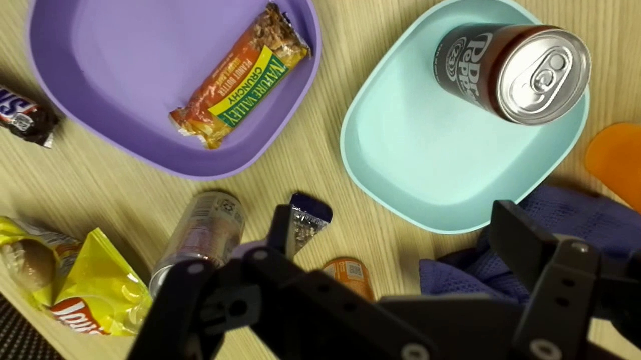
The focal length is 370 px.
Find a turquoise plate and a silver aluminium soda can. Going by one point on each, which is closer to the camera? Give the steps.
Turquoise plate: pixel (439, 159), depth ≈ 34.3 cm
Silver aluminium soda can: pixel (515, 68), depth ≈ 20.4 cm
Compare the depths: 20.4 < 34.3
Closer: silver aluminium soda can
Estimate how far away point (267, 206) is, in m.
0.356
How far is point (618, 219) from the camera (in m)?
0.385
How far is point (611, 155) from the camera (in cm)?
32.6
